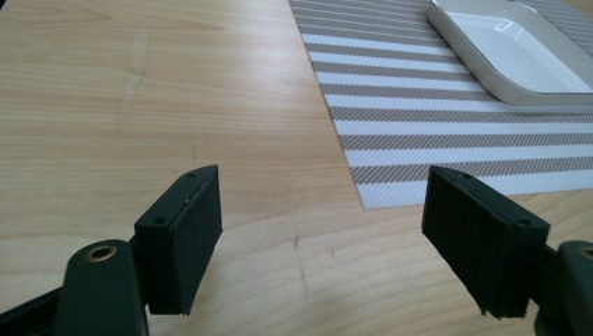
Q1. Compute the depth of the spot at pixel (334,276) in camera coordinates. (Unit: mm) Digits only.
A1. 131

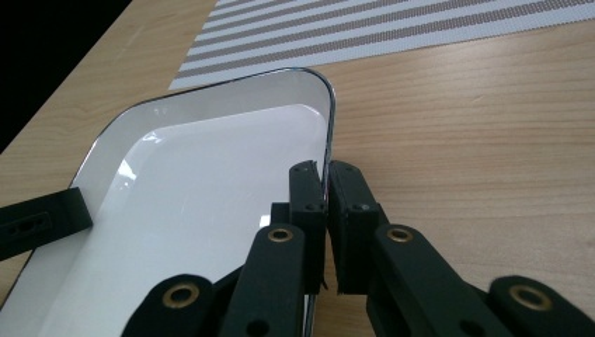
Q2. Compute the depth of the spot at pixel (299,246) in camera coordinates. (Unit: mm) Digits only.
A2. 65

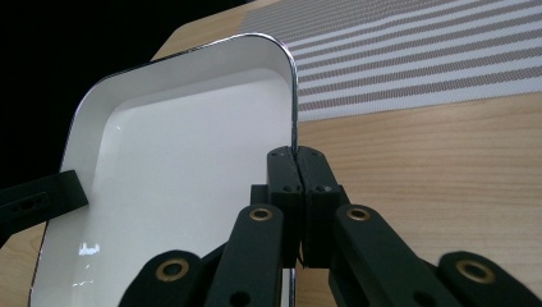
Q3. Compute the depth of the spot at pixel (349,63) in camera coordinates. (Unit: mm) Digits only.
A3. 285

